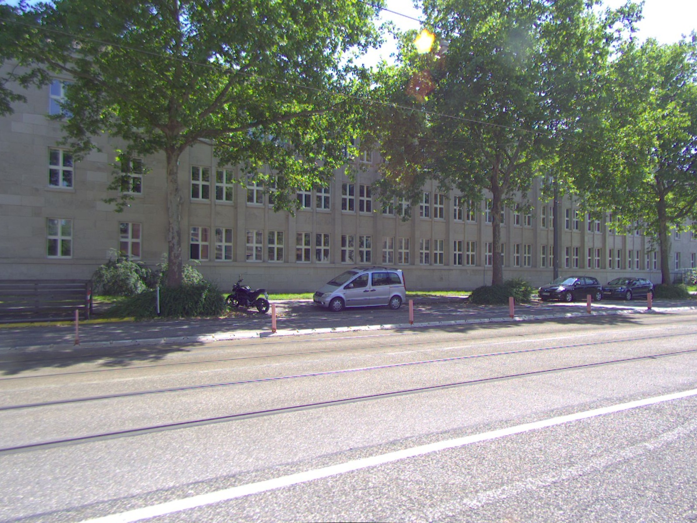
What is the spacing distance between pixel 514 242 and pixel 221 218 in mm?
27316

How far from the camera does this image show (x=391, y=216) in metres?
31.8

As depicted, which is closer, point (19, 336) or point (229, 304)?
point (19, 336)

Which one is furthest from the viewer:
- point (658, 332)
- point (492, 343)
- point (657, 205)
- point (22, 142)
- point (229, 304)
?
point (657, 205)

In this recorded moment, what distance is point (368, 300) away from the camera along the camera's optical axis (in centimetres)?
1880

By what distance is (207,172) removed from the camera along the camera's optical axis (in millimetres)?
26091

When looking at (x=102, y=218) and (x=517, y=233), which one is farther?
(x=517, y=233)

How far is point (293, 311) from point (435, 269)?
63.8ft

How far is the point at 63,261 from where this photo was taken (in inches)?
879

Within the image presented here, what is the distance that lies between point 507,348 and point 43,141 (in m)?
24.4

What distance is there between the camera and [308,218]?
28.9 metres

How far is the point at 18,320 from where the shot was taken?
41.6 feet

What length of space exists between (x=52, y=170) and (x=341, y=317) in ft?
78.7

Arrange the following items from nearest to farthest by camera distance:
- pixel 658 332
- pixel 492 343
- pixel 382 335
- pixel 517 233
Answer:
1. pixel 492 343
2. pixel 382 335
3. pixel 658 332
4. pixel 517 233

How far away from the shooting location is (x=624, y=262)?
44393mm

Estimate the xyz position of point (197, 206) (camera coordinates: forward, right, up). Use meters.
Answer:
(25.68, -9.01, 3.13)

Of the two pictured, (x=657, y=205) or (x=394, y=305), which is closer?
(x=394, y=305)

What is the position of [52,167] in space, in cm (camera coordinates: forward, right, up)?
(2707, -1856, 566)

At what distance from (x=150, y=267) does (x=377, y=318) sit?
14233 mm

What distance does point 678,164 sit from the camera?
2719cm

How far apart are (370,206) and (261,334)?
22650mm

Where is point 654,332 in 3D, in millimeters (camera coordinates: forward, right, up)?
(10285, 7396, -1648)

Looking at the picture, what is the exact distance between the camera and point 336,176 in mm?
29463
